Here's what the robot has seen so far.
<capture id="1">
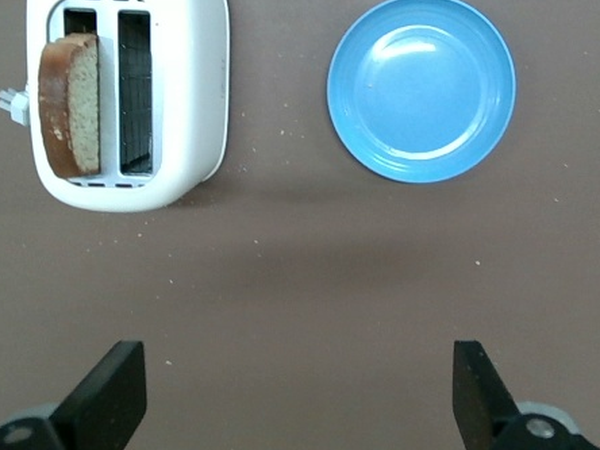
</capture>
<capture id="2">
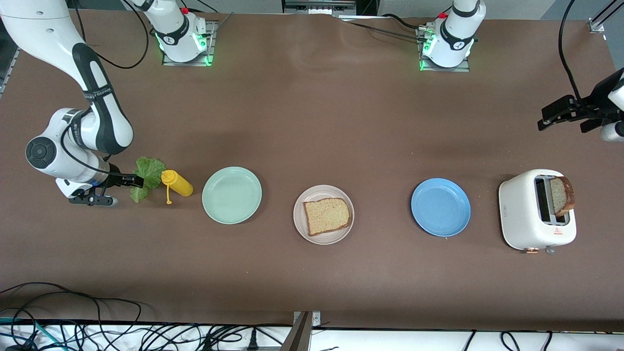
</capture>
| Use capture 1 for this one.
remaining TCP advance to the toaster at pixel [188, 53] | 26.0 cm |
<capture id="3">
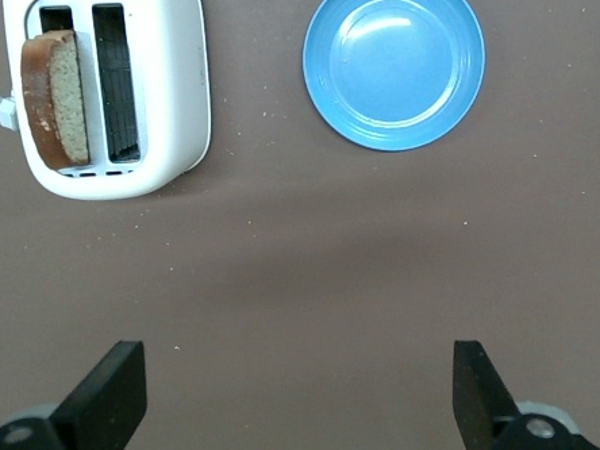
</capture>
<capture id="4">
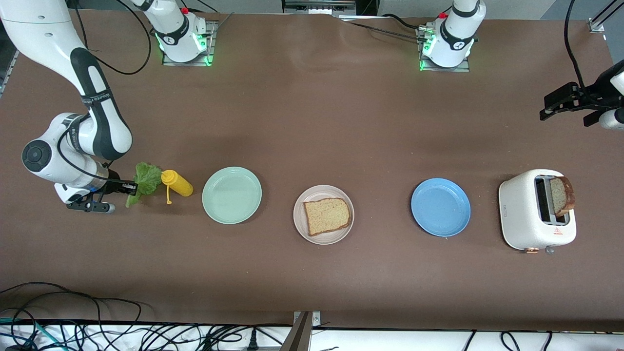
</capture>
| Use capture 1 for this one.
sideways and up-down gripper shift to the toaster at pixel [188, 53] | Left by 10.5 cm, up by 12.0 cm |
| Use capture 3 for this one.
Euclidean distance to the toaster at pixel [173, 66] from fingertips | 33.3 cm |
